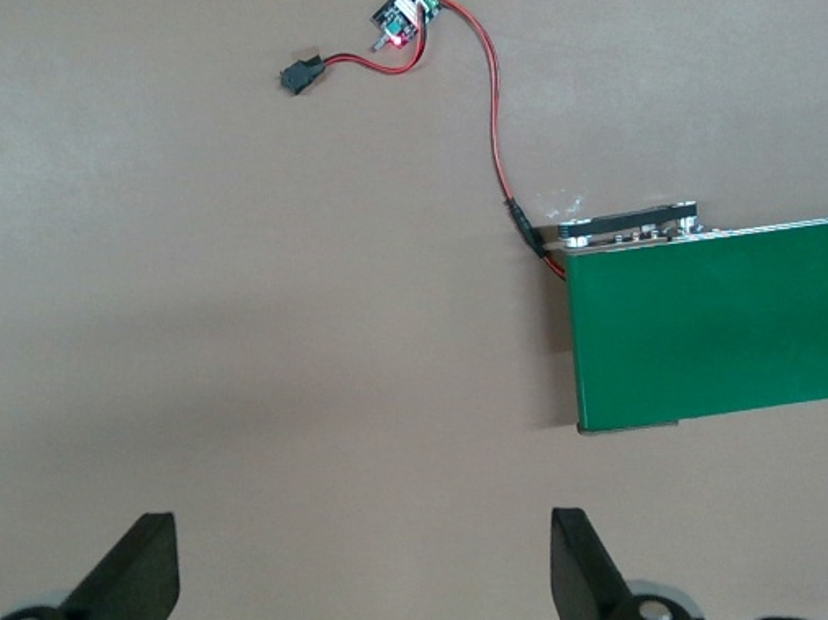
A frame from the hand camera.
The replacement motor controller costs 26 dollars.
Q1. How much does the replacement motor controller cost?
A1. The replacement motor controller costs 26 dollars.

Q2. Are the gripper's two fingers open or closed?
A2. The gripper's two fingers are open, with a wide gap between them.

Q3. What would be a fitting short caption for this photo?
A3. Green belt and wired electronics below a gripper

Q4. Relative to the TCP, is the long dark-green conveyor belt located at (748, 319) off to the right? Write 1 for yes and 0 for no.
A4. 1

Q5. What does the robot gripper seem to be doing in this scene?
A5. Working near a small conveyor belt

